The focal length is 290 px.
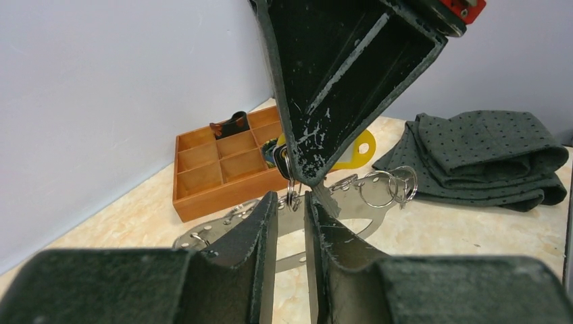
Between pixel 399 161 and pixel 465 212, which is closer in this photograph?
pixel 465 212

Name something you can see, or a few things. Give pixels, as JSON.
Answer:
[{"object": "keyring", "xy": [352, 206]}, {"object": "yellow tag", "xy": [363, 144]}]

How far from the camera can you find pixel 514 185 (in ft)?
1.396

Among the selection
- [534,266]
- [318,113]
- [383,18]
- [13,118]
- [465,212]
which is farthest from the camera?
[13,118]

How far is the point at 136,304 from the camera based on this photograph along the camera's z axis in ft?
0.105

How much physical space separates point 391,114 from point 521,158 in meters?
0.319

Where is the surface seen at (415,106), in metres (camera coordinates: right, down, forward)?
(0.292, -0.131, 0.684)

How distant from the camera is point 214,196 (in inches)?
19.97

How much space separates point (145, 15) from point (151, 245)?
45.9 centimetres

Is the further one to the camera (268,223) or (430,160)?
(430,160)

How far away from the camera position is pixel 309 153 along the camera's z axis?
5.01 inches

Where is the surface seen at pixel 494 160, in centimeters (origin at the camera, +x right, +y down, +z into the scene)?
(30.1, -0.3, 42.7)

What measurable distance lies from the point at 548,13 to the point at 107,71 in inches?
30.75

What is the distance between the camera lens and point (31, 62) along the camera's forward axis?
47.9cm

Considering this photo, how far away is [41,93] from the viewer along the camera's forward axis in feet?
1.634

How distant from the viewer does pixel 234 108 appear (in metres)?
0.836

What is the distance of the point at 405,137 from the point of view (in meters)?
0.560

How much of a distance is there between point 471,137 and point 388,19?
18.42 inches
